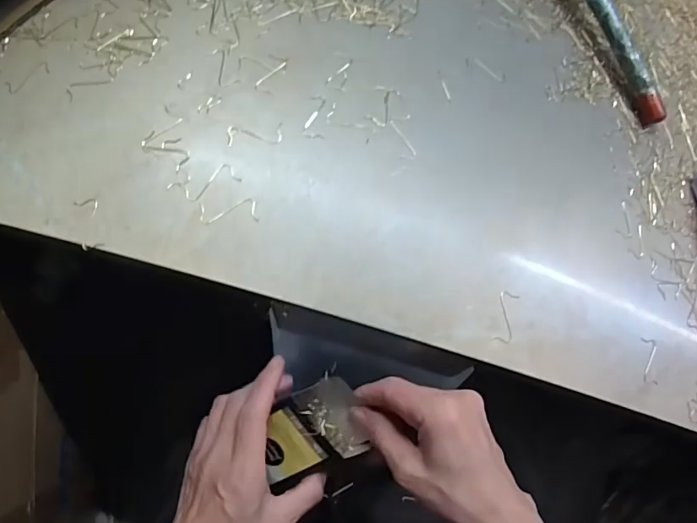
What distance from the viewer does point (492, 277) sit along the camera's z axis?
37.5 cm

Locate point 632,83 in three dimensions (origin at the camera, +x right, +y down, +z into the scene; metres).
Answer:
(0.276, -0.188, 0.439)

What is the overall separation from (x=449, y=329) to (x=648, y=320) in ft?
0.64

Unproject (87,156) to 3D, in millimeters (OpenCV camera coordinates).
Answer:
(-188, -84, 342)

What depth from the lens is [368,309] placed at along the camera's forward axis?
0.35m

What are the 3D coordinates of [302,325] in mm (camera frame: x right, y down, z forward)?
(-33, 45, 364)

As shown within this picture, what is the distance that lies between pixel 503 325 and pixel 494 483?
0.410ft

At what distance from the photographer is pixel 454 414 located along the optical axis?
280mm

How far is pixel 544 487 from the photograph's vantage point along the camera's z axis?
117.8 cm

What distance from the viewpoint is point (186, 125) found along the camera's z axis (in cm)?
36.1

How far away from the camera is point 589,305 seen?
1.264ft

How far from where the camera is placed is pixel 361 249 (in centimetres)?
35.8

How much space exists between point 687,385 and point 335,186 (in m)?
0.35

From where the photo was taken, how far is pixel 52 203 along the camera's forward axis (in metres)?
0.33

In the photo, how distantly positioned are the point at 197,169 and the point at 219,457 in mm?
196

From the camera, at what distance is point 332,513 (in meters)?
0.51

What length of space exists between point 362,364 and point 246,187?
5.95 inches
